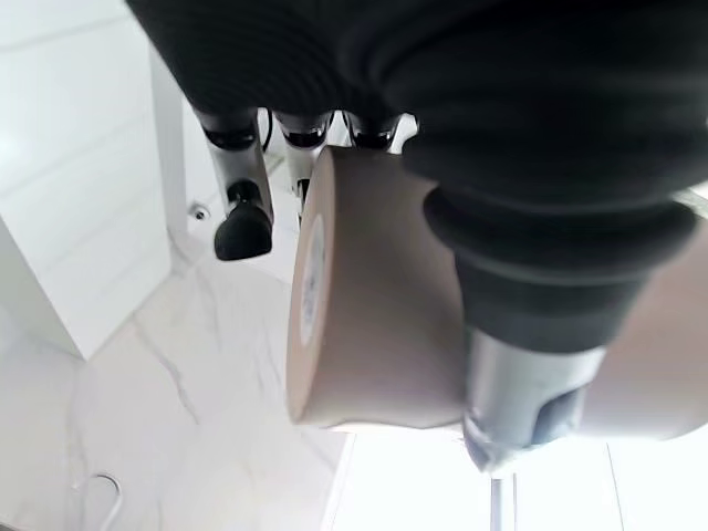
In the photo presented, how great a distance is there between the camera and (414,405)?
84 millimetres

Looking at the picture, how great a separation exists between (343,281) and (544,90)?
0.168 ft

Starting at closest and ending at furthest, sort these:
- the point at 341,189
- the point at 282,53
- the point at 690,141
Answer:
the point at 690,141, the point at 282,53, the point at 341,189

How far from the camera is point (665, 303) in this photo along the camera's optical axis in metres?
0.095

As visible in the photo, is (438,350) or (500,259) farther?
(438,350)

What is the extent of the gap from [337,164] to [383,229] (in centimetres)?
2.4

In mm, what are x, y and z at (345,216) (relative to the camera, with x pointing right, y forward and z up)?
(-3, 83, 17)

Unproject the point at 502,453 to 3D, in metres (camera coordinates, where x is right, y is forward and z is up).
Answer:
(0.034, 0.080, -0.039)

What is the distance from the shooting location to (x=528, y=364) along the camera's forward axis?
0.207 ft

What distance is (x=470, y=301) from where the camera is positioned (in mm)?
66

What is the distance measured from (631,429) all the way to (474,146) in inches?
4.09

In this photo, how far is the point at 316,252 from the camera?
0.097m

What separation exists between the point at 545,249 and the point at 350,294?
42 millimetres

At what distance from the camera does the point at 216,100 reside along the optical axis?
0.269ft

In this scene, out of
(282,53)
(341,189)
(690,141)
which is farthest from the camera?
(341,189)

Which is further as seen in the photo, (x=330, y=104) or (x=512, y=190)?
(x=330, y=104)

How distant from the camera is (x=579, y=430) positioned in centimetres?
10.1

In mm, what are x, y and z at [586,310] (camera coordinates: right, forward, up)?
(37, 55, -4)

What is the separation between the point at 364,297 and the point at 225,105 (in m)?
0.057

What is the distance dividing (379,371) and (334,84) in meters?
0.063

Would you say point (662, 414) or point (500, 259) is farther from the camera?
point (662, 414)

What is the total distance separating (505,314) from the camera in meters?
0.060

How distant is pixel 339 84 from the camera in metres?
0.070
